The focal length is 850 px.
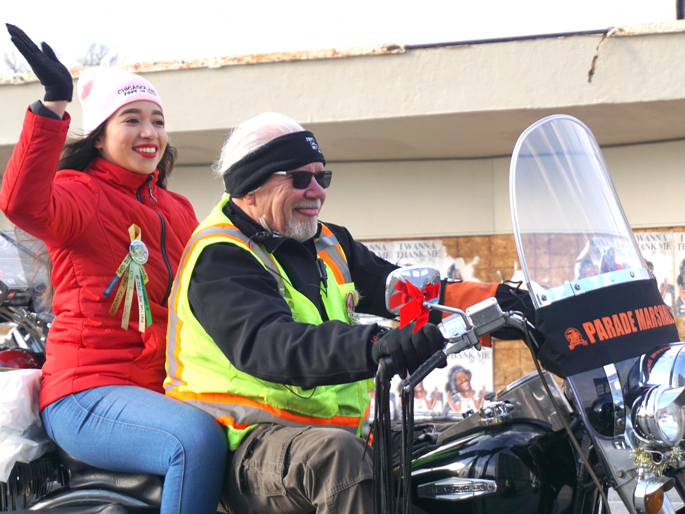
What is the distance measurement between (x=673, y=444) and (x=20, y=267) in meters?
3.49

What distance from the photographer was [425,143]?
9.55 metres

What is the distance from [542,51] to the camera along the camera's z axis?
8.41 metres

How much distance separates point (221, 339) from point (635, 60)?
6.97 metres

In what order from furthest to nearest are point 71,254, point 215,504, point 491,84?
point 491,84 → point 71,254 → point 215,504

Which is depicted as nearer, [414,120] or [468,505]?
[468,505]

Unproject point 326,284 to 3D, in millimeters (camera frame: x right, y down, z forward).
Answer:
(-50, 85, 2635)

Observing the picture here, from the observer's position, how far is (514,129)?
9104mm

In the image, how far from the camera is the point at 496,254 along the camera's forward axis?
9864mm

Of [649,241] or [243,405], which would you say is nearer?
[243,405]

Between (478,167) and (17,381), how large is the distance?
26.0ft

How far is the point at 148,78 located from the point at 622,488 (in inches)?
330

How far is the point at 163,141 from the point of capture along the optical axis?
3145mm

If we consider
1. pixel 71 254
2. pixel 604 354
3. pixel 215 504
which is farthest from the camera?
pixel 71 254

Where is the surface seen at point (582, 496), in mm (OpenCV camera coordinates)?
(598, 595, 2108)

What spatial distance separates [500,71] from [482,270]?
2.46 m

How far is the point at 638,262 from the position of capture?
2.21 m

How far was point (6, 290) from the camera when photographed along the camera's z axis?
4156 millimetres

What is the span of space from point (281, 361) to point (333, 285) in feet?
1.98

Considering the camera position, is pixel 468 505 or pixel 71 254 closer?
pixel 468 505

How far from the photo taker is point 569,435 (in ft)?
6.49

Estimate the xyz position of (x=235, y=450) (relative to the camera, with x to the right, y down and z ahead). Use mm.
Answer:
(-291, 527, 2331)

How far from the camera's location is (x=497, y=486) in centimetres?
206
